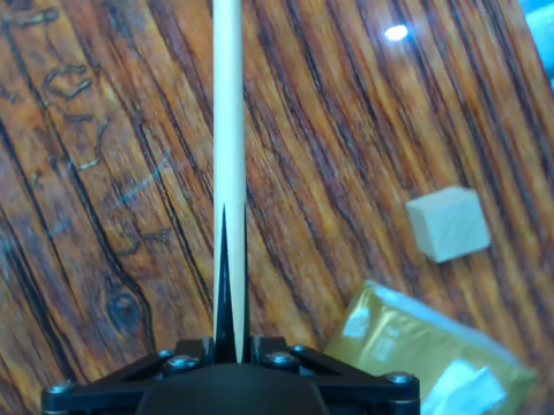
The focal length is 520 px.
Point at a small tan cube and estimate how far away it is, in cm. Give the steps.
Position in the image: (450, 224)
Opposite edges: (413, 234), (482, 213)
Span in the image = sqrt((482 - 413)^2 + (234 - 213)^2) = 72 px
Real span: about 4.0 cm
Distance = focal length * real span / span in the image = 520 * 4.0 / 72 = 28.9 cm
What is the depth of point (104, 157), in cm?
30.3
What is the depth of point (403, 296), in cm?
29.1
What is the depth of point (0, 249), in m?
0.311
